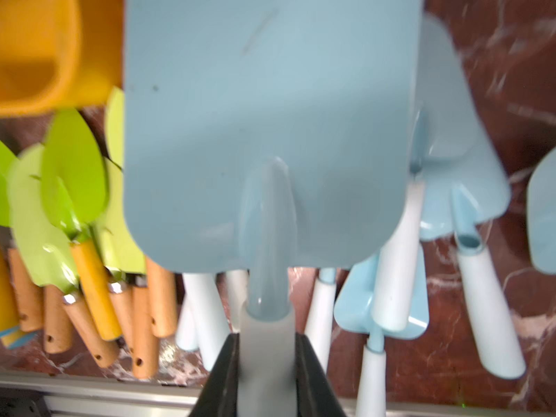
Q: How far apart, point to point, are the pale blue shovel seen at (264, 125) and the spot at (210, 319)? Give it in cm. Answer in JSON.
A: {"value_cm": 14.4}
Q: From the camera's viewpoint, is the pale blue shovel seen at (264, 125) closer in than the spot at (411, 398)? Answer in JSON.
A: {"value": true}
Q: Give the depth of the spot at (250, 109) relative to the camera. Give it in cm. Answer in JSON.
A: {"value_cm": 8.0}
